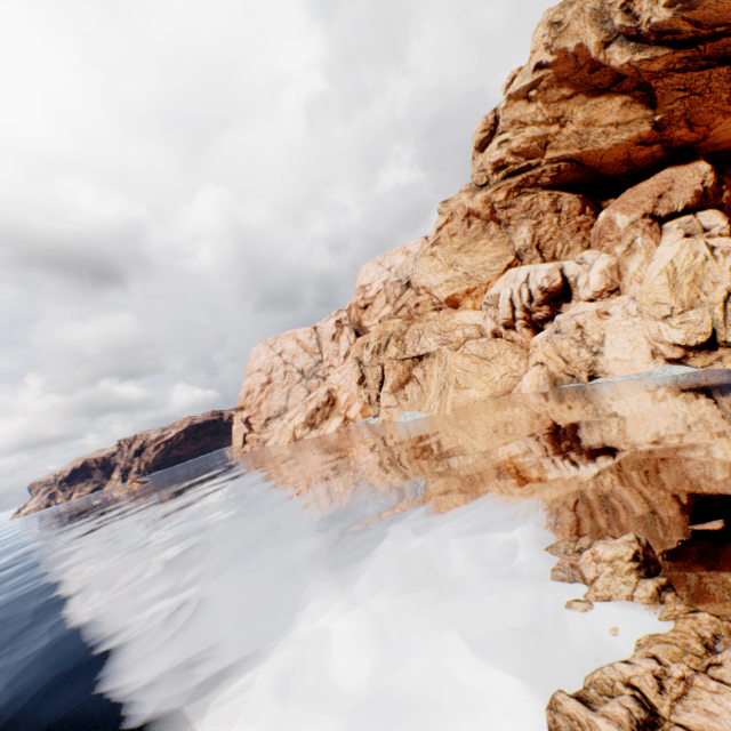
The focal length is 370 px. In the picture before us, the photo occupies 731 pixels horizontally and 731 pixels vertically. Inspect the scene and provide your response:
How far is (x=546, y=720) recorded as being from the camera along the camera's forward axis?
6.28m

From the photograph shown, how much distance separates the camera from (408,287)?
73.3 m

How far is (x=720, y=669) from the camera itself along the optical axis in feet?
17.9

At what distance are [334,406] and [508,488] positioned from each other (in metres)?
56.1

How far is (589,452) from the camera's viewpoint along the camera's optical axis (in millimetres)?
17000

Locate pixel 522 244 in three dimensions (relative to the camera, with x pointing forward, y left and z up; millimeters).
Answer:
(46000, -19766, 15166)

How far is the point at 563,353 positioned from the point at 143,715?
119ft

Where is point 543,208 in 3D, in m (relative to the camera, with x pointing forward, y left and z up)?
(42.34, -20.58, 18.19)

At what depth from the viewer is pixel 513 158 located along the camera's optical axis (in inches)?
1634

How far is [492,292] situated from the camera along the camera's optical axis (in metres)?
45.6

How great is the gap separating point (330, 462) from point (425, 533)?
23218 mm

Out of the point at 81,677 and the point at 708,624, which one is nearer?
the point at 708,624

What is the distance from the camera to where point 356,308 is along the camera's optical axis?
78.1 m

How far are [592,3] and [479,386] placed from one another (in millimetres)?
34611

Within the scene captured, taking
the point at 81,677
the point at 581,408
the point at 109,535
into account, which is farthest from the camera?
the point at 109,535

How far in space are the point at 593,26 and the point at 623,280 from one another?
20.2 m

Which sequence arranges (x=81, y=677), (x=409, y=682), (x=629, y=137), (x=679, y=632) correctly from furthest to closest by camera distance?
1. (x=629, y=137)
2. (x=81, y=677)
3. (x=409, y=682)
4. (x=679, y=632)

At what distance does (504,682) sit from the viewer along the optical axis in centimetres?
721

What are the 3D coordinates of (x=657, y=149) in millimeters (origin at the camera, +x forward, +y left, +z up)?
(34344, -27421, 20338)

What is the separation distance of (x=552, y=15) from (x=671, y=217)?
803 inches

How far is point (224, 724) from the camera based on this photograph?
846 centimetres

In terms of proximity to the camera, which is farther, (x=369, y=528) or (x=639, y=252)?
(x=639, y=252)
